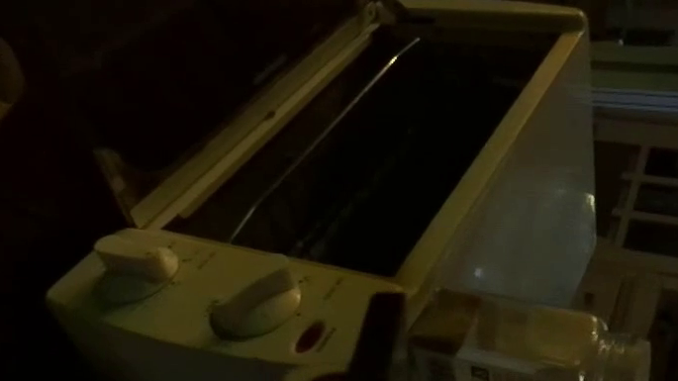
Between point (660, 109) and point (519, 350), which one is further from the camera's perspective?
point (660, 109)

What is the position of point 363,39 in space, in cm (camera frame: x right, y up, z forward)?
(2.1, 11.7, 57.9)

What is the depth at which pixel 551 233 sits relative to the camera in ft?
1.655

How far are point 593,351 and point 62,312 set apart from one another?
258 mm

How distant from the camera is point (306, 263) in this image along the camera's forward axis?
0.361m

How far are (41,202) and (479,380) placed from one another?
0.247m

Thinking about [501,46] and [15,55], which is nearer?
[15,55]

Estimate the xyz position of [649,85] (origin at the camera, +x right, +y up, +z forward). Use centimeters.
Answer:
(27.3, 9.4, 61.4)

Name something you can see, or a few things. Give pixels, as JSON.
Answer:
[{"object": "clear bottle", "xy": [525, 366]}]

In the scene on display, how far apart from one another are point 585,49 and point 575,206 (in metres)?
0.118

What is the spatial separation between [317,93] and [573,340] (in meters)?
0.302

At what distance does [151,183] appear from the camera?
0.432m

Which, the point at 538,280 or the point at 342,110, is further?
the point at 342,110

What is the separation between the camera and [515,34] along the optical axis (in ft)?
1.778

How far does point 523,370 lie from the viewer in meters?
0.299

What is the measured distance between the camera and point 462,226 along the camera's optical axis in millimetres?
374

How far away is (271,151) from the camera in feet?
1.662

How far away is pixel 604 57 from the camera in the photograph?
64.4 cm
